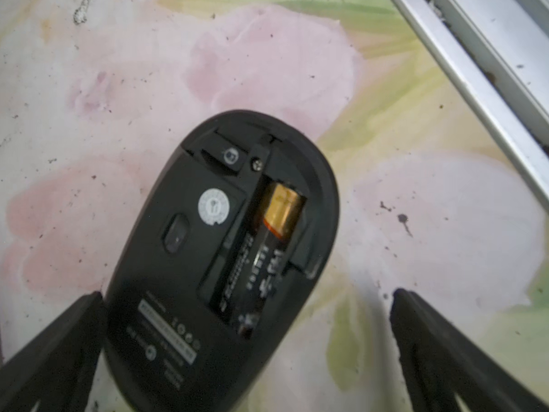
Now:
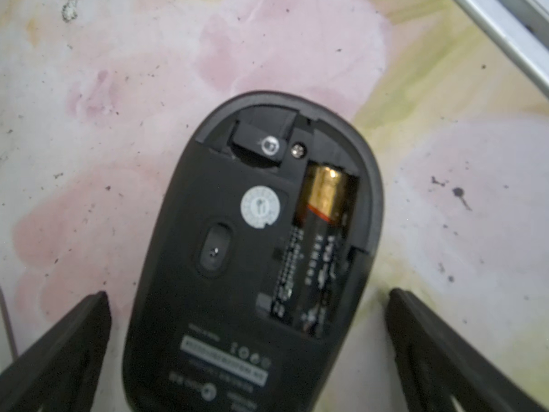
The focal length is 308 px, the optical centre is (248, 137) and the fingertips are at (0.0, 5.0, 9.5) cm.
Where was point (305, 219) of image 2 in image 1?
[256, 229]
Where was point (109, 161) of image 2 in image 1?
[97, 153]
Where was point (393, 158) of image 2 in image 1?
[349, 180]
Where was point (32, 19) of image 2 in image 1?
[46, 18]
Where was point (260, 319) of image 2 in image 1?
[197, 304]
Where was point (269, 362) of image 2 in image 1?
[199, 345]
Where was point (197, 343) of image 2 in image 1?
[150, 309]
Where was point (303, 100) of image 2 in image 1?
[275, 120]
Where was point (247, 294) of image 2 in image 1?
[190, 278]
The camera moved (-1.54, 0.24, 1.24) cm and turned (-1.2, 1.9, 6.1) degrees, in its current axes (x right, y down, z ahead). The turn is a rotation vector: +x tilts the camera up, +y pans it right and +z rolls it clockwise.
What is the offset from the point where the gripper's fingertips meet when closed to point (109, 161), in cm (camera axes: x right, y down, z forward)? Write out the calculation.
In image 1: (97, 153)
Lens distortion: small
Corrected for the turn = (97, 153) rotated by (1.2, -1.9, -6.1) degrees = (87, 164)
Shift in x = 87 - 109 = -22 px
Pixels from centre = 87 - 248 = -161 px
Depth = (focal length × move right - pixels from centre × move ahead) / shift = (308 × (-1.54) - (-161) × 1.24) / (-22) = (-474.32 - (-199.64)) / (-22) = -274.68 / (-22) = 12.5 cm
Right of the camera = (x - centre x) × depth / focal length = (109 - 248) × 12.5 / 308 = -5.6 cm
Down from the camera = (y - centre y) × depth / focal length = (161 - 137) × 12.5 / 308 = 1.0 cm
From the fingertips = (right, down, depth) - fingertips = (-5.6, 1.0, 12.5) - (0.0, 5.0, 9.5) = (-5.6, -4.0, 3.0) cm
Would closing now pinch that exact spot? no
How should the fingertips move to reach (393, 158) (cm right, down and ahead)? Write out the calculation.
In image 1: (349, 180)
Lens distortion: small
Corrected for the turn = (349, 180) rotated by (1.2, -1.9, -6.1) degrees = (341, 163)
Shift in x = 341 - 393 = -52 px
Pixels from centre = 341 - 248 = 93 px
Depth = (focal length × move right - pixels from centre × move ahead) / shift = (308 × (-1.54) - 93 × 1.24) / (-52) = (-474.32 - 115.32) / (-52) = -589.64 / (-52) = 11.3 cm
Right of the camera = (x - centre x) × depth / focal length = (393 - 248) × 11.3 / 308 = 5.3 cm
Down from the camera = (y - centre y) × depth / focal length = (158 - 137) × 11.3 / 308 = 0.8 cm
From the fingertips = (right, down, depth) - fingertips = (5.3, 0.8, 11.3) - (0.0, 5.0, 9.5) = (5.3, -4.2, 1.8) cm
Would closing now pinch that exact spot? no
